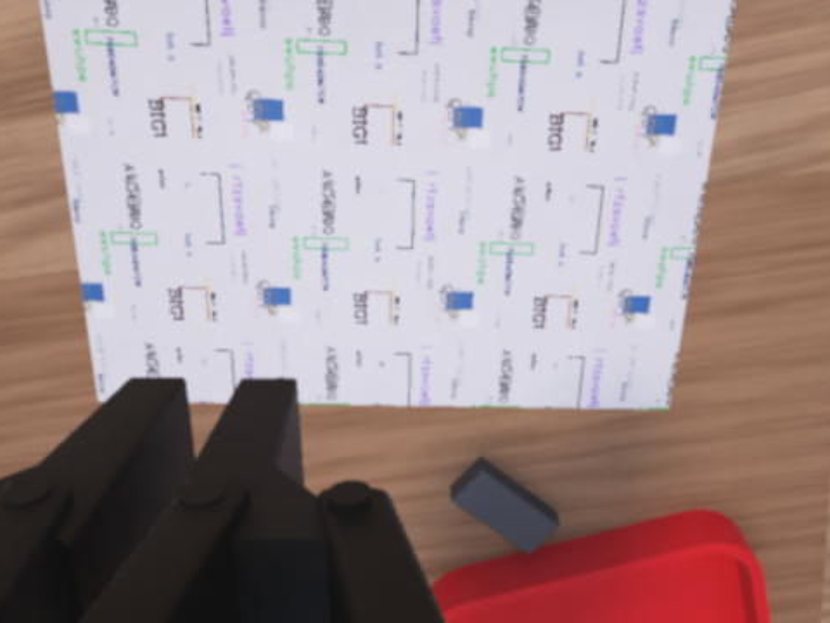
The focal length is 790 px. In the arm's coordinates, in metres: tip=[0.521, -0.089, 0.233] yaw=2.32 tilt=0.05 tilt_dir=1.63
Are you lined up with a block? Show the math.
Block: pixel (504, 506)
Where the gripper would land: (353, 136)
Offset right in the image ≈ 0.074 m
Offset up in the image ≈ -0.193 m
Image right, in the arm's axes = (cos(yaw), sin(yaw)) = (cos(2.32), sin(2.32)) = (-0.681, 0.732)
Image up, in the arm's axes = (-sin(yaw), cos(yaw)) = (-0.732, -0.681)
Move = offset right × image right + offset up × image up = 0.074 × (-0.681, 0.732) + (-0.193) × (-0.732, -0.681) = (0.091, 0.186) m
New position = tip + move = (0.521, -0.089) + (0.091, 0.186) = (0.612, 0.097) m
Distance to move = √(0.091² + 0.186²) = 0.207 m
Lined up (within 0.02 m)? 0.207 ≥ 0.02, so no
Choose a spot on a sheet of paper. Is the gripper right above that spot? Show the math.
Sheet of paper: pixel (389, 192)
Where the gripper would land: (353, 136)
Offset right in the image ≈ 0.017 m
Offset up in the image ≈ -0.026 m
Image right, in the arm's axes = (cos(yaw), sin(yaw)) = (cos(2.32), sin(2.32)) = (-0.681, 0.732)
Image up, in the arm's axes = (-sin(yaw), cos(yaw)) = (-0.732, -0.681)
Move = offset right × image right + offset up × image up = 0.017 × (-0.681, 0.732) + (-0.026) × (-0.732, -0.681) = (0.007, 0.030) m
New position = tip + move = (0.521, -0.089) + (0.007, 0.030) = (0.528, -0.059) m
Distance to move = √(0.007² + 0.030²) = 0.031 m
Lined up (within 0.02 m)? 0.031 ≥ 0.02, so no
